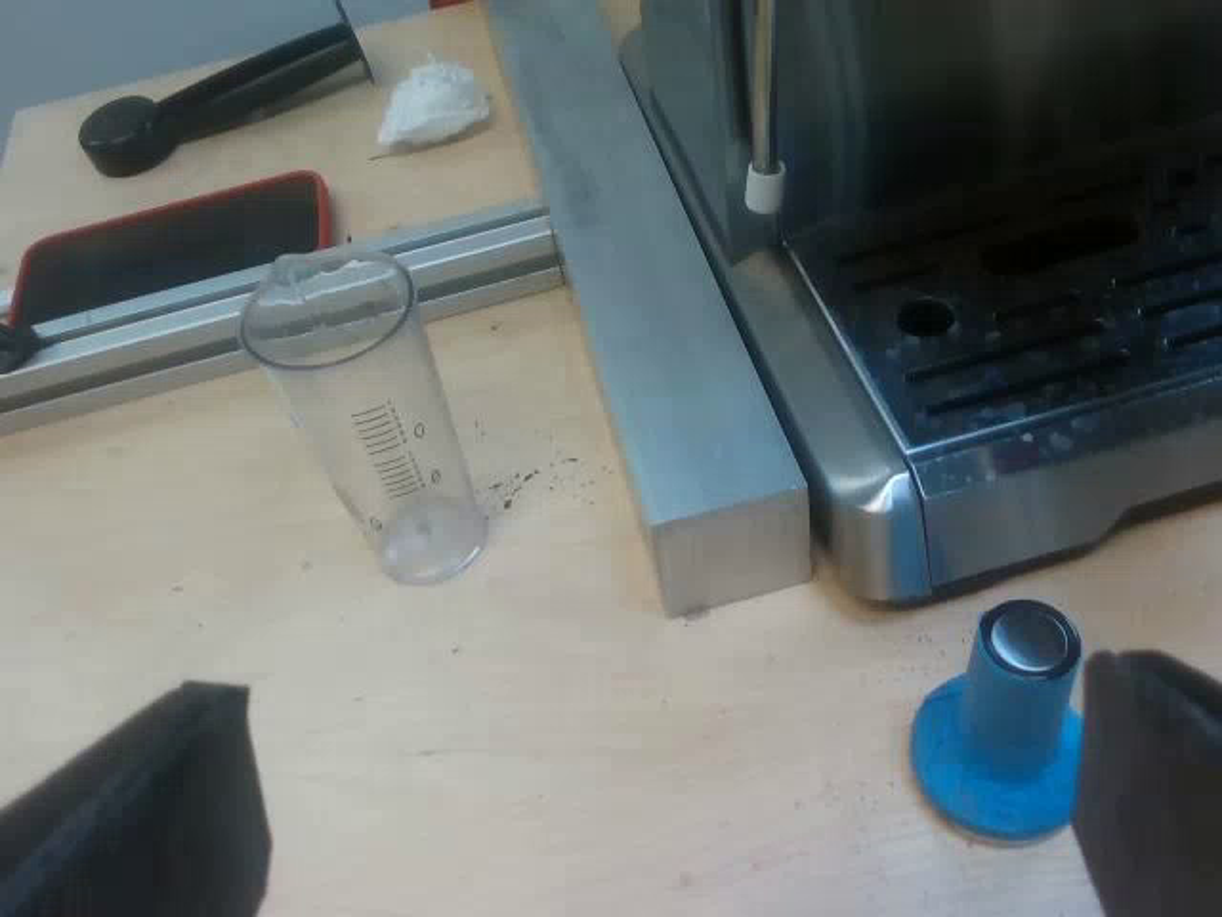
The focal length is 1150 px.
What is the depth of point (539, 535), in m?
0.42
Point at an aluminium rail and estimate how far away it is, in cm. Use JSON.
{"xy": [163, 329], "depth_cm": 49.7}
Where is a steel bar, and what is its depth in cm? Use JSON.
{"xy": [652, 325], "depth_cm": 41.2}
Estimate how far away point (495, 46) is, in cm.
58.1
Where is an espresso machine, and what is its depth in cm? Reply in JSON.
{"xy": [1012, 325], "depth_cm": 37.9}
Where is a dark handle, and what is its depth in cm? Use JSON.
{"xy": [212, 94], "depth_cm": 60.9}
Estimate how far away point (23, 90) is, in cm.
73.1
